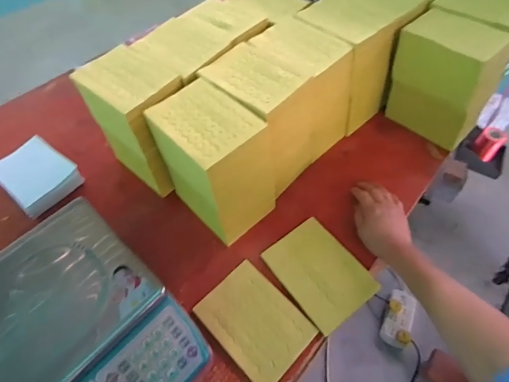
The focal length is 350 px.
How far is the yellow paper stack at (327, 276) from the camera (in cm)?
58.1
